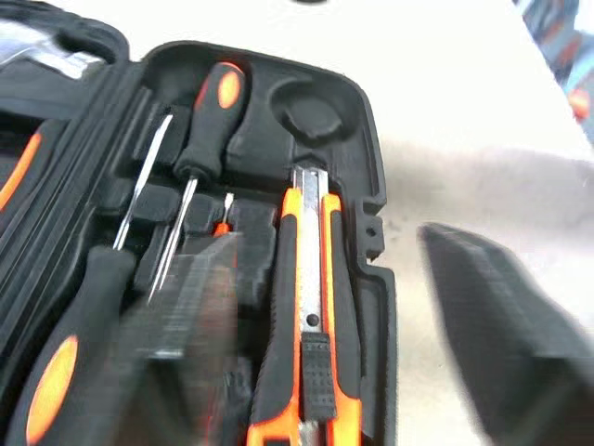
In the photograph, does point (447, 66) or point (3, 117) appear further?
point (447, 66)

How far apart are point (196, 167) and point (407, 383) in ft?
0.47

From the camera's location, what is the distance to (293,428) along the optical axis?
0.383 feet

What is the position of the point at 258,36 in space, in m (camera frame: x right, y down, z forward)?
(-0.031, -0.147, 0.287)

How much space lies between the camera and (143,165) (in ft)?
0.60

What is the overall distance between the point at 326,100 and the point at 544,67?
0.27 meters

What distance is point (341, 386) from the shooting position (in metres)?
0.13

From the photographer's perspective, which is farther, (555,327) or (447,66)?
(447,66)

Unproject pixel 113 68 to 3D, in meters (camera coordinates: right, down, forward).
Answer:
(-0.104, -0.087, 0.204)

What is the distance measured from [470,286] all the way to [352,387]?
74 millimetres

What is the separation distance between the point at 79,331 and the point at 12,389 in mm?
25

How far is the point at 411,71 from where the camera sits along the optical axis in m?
0.30

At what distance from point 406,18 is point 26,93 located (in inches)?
12.74

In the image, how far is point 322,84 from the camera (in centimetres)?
23.3

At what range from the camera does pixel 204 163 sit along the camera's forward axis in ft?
0.60

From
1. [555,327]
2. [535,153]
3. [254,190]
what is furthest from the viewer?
[535,153]

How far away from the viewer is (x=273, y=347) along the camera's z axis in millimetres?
132

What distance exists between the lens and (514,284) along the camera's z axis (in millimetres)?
67

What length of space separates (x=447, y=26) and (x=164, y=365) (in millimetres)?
406

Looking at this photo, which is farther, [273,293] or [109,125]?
[109,125]

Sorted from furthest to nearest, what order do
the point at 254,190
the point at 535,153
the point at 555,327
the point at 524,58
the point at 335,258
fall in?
the point at 524,58 > the point at 535,153 > the point at 254,190 > the point at 335,258 > the point at 555,327

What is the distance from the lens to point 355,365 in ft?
0.45

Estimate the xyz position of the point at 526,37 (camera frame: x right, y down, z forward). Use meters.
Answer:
(0.239, -0.194, 0.378)
